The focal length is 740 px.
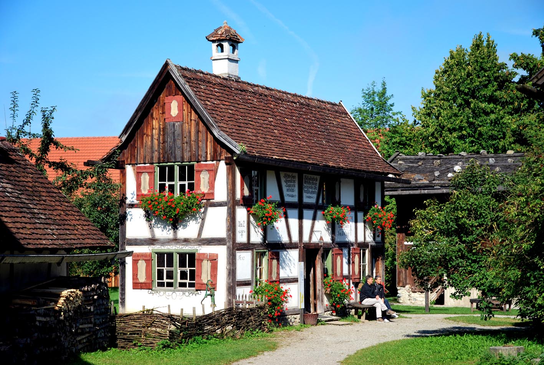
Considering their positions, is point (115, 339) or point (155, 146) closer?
point (115, 339)

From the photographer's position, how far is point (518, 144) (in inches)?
1515

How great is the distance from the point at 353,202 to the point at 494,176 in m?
8.88

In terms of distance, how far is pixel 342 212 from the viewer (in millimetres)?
24641

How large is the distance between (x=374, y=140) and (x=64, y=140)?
18.3 meters

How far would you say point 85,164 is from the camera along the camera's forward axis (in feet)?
76.2

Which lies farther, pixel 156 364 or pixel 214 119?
pixel 214 119

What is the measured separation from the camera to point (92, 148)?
41875 millimetres

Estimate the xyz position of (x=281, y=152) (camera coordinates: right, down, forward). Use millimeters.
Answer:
(277, -902, 22391)

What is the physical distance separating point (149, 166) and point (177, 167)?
966 mm

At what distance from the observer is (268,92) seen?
25781 millimetres

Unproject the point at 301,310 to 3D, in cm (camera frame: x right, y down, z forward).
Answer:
(90, 396, 2305)

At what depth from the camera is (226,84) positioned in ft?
77.9

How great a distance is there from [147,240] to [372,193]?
9.52m

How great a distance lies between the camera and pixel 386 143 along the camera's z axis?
4419 cm

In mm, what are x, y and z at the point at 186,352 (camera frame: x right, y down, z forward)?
(-1993, 3942, 17234)

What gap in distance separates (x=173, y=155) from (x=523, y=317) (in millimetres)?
10590

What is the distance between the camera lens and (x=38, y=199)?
1739 centimetres

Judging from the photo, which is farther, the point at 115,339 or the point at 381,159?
the point at 381,159

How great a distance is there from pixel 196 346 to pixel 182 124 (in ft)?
22.2

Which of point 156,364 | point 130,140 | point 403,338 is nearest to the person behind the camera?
point 156,364

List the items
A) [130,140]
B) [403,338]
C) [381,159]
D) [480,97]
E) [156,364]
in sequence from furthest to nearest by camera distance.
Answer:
[480,97] → [381,159] → [130,140] → [403,338] → [156,364]

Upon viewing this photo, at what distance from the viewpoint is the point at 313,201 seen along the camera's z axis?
2427 cm
